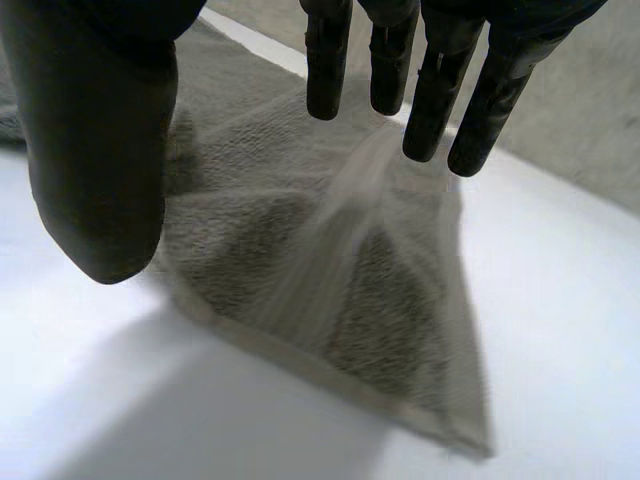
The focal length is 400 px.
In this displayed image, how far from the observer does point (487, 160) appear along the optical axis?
0.531m

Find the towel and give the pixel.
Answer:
[340, 269]

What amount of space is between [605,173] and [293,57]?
1.676ft

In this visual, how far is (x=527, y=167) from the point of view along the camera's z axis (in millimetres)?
559

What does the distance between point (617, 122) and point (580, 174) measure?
0.080 meters

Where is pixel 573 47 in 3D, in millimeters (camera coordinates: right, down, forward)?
(344, -253, 522)

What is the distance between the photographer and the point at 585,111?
21.31 inches

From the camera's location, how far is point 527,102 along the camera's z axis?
568 mm

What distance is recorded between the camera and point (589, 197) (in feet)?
1.788

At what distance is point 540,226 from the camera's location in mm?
425

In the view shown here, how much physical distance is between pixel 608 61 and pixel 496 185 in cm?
23.7

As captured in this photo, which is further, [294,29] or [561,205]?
[294,29]

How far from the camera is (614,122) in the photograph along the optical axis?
1.743 ft

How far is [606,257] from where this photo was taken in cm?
41.7

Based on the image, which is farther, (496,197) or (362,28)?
(362,28)

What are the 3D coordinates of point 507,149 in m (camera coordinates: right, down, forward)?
(0.292, -0.133, 0.599)

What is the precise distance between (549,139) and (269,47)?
0.466 meters
